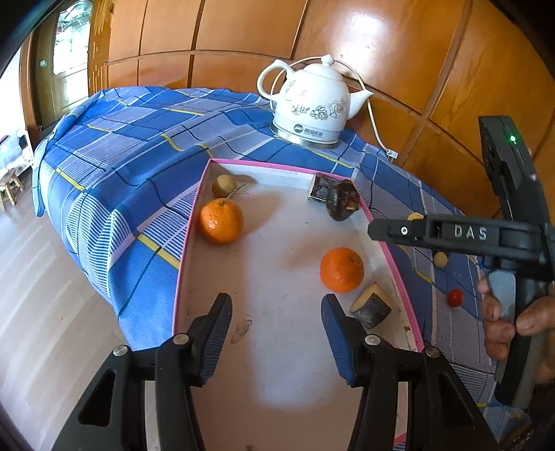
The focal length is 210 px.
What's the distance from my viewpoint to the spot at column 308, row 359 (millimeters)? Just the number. 142
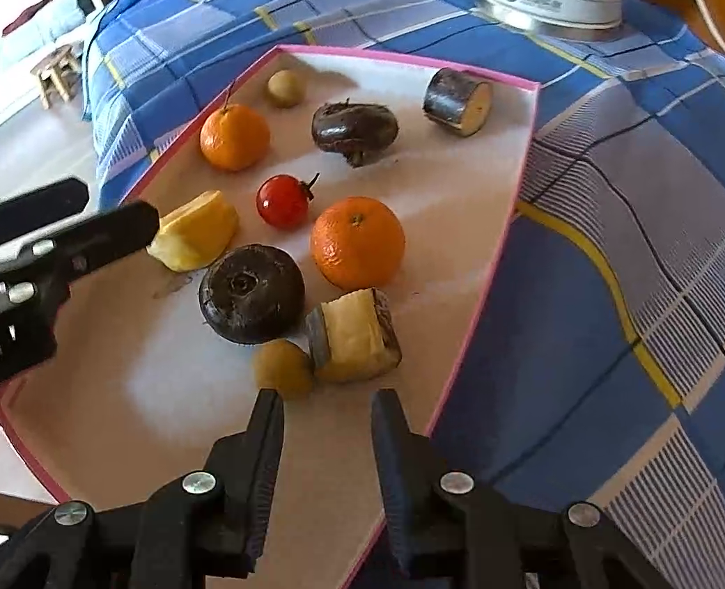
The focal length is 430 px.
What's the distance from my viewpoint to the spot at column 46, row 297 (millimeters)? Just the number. 86
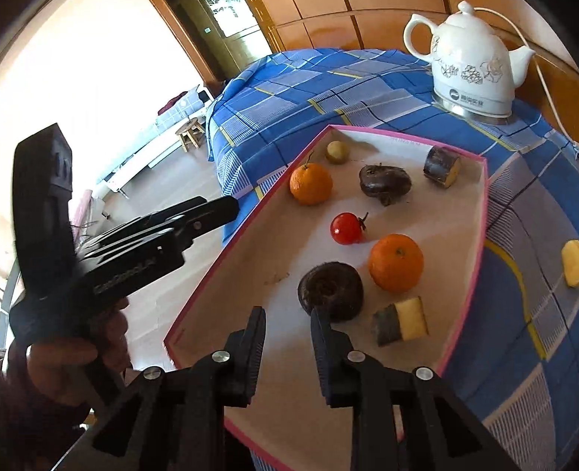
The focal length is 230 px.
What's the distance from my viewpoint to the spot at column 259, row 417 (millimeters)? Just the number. 130
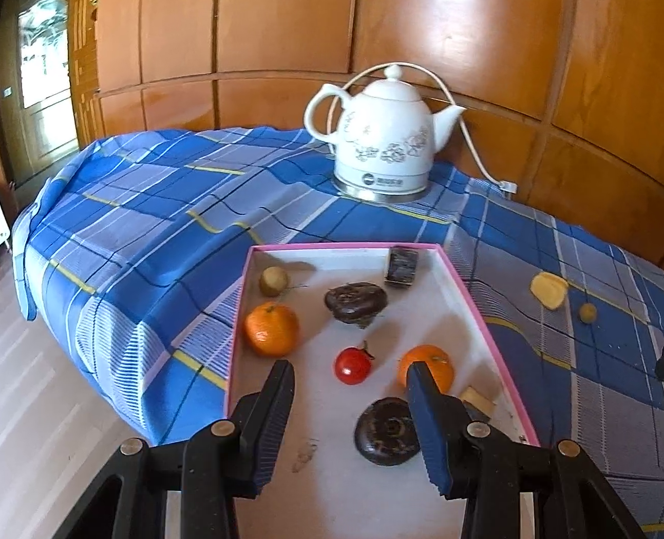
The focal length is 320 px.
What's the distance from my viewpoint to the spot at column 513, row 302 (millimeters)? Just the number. 287
